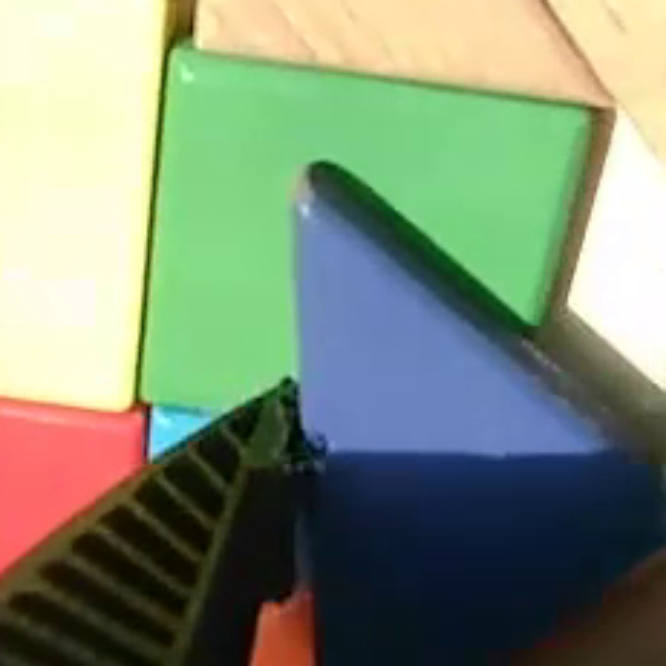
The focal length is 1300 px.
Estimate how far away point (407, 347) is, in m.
0.111
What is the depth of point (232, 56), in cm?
10.7
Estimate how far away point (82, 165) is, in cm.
11.1
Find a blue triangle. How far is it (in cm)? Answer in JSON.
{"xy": [445, 497], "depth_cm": 11.6}
